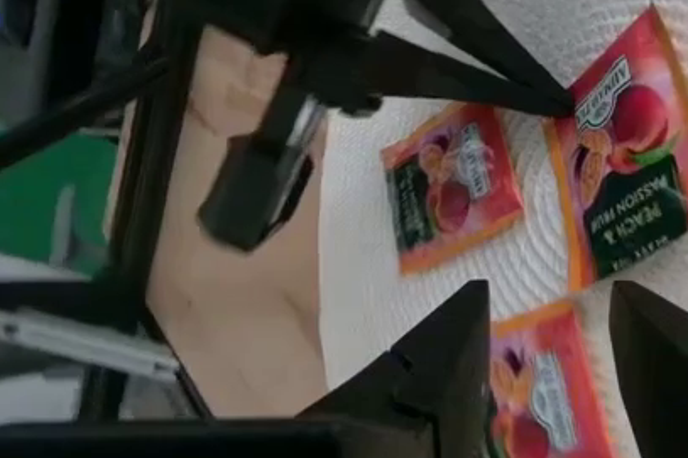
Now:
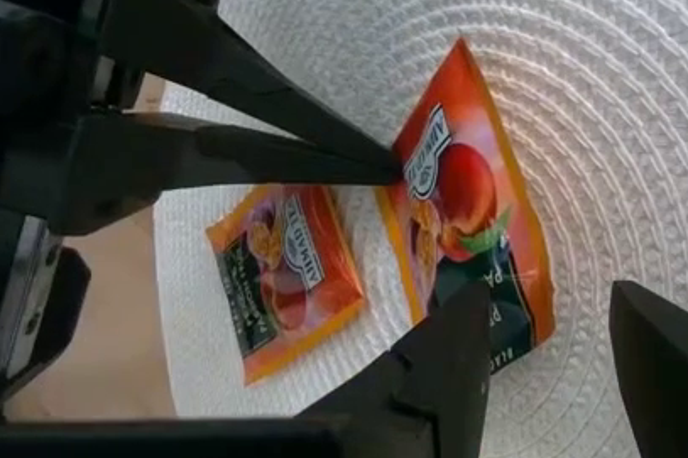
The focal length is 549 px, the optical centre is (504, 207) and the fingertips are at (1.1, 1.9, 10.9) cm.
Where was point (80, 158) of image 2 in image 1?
[368, 61]
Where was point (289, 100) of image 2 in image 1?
[503, 39]
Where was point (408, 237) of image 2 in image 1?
[572, 161]
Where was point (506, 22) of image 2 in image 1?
[685, 0]
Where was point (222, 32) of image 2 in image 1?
out of view
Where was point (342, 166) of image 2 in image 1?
[534, 98]
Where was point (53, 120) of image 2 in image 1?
[352, 33]
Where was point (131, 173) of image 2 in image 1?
[390, 78]
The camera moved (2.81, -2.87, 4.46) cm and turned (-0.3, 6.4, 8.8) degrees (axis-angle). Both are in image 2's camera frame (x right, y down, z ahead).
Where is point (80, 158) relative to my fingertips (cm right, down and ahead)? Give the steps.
Same point in image 1: (368, 61)
Lens distortion: small
Without the rotation = (368, 61) rotated by (0.3, -6.4, -8.8) degrees = (279, 81)
Parallax in x = 279 − 80 = 199 px
Pixels from centre = 279 − 504 = -225 px
Depth = (focal length × move right − pixels from centre × move ahead) ÷ parallax = (549 × 2.81 − (-225) × 4.46) ÷ 199 = (1542.69 − (-1003.5)) ÷ 199 = 2546.19 ÷ 199 = 12.8 cm
Right of the camera ≈ -10.1 cm
Down from the camera ≈ -1.2 cm
Offset = (right, down, depth) − fingertips = (-10.1, -1.2, 12.8) − (1.1, 1.9, 10.9) = (-11.2, -3.1, 1.9) cm
Between the fingers? no
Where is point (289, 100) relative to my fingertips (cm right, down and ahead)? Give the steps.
Same point in image 1: (503, 39)
Lens distortion: small
Without the rotation = (503, 39) rotated by (0.3, -6.4, -8.8) degrees = (415, 41)
Parallax in x = 415 − 289 = 126 px
Pixels from centre = 415 − 504 = -89 px
Depth = (focal length × move right − pixels from centre × move ahead) ÷ parallax = (549 × 2.81 − (-89) × 4.46) ÷ 126 = (1542.69 − (-396.94)) ÷ 126 = 1939.63 ÷ 126 = 15.4 cm
Right of the camera = (x − centre x) × depth ÷ focal length = (289 − 504) × 15.4 ÷ 549 = -6.0 cm
Down from the camera = (y − centre y) × depth ÷ focal length = (100 − 207) × 15.4 ÷ 549 = -3.0 cm
Offset = (right, down, depth) − fingertips = (-6.0, -3.0, 15.4) − (1.1, 1.9, 10.9) = (-7.1, -4.9, 4.5) cm
Between the fingers? no
